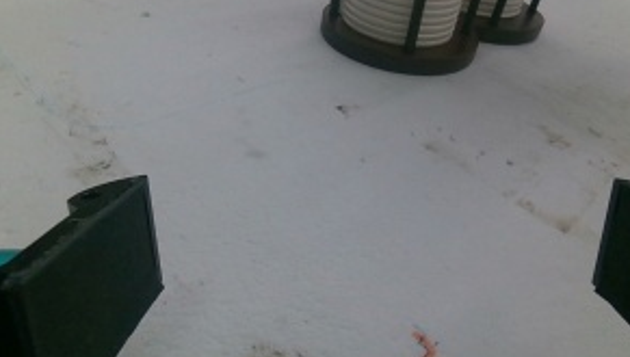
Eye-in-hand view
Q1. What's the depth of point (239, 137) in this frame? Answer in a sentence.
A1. Point (239, 137) has a depth from the camera of 216 mm.

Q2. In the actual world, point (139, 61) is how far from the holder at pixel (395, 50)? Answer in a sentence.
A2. From point (139, 61) to the holder at pixel (395, 50) it is 146 mm.

